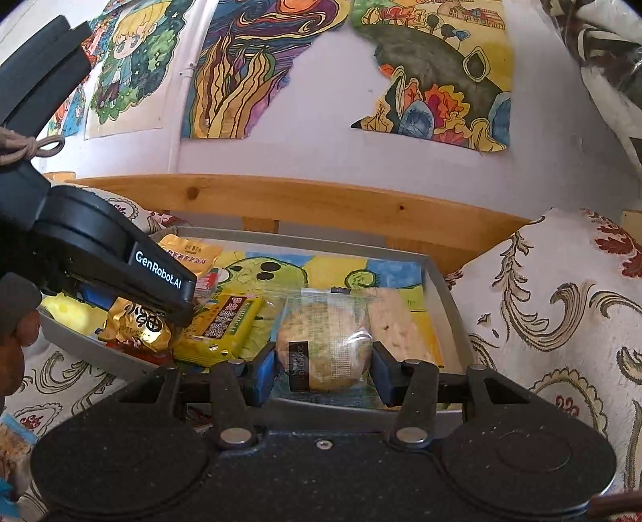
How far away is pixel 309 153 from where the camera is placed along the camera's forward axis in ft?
1.344

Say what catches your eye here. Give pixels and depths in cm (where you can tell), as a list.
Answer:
- pale cracker bar [393, 325]: 20.4 cm
- gold packet [137, 325]: 16.6 cm
- yellow packet [224, 325]: 21.9 cm
- clear wrapper [325, 345]

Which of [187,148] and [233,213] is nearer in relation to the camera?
[233,213]

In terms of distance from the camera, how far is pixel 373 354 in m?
0.125

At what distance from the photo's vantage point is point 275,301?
275 millimetres

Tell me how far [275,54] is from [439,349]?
468mm

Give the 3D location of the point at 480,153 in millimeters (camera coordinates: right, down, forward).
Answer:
(226, -178, 366)

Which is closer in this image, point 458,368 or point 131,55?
point 458,368

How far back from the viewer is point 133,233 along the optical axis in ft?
0.308

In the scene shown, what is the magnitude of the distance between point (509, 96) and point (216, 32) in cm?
49.9

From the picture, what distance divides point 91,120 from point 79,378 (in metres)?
0.606

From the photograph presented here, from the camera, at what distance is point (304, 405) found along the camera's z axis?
0.403ft

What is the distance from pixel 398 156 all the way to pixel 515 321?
285mm

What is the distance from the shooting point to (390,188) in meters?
0.403

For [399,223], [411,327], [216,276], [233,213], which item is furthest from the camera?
[233,213]

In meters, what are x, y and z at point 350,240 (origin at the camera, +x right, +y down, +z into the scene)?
(0.032, -0.045, 0.364)

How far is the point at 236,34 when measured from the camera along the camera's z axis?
1.214 feet

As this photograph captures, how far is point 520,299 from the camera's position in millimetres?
202
